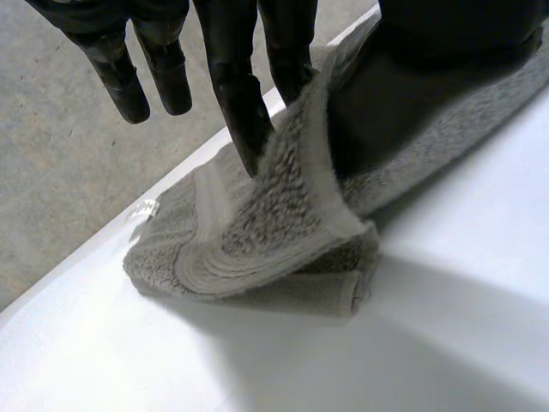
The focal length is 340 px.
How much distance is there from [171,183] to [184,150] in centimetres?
9.5

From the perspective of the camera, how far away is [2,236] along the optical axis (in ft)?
1.741

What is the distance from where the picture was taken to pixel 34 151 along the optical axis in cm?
53.5

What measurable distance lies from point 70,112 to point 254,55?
0.361 meters

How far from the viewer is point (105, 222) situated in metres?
0.599

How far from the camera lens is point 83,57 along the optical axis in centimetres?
54.9

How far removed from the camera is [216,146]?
2.013 ft

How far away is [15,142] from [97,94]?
0.144 meters

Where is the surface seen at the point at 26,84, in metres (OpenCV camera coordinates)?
(-0.387, -0.193, 0.518)

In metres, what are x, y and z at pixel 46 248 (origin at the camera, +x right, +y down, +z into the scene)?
(-0.385, 0.067, 0.563)

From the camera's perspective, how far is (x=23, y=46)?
510 millimetres

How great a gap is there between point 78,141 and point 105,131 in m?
0.045

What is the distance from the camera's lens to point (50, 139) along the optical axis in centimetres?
54.3

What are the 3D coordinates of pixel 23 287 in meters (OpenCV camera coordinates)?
(-0.418, 0.131, 0.554)

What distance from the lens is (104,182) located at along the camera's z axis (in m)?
0.591

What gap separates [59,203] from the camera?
56.2cm

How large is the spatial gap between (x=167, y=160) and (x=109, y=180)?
0.109m

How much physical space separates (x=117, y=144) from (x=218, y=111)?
200 millimetres
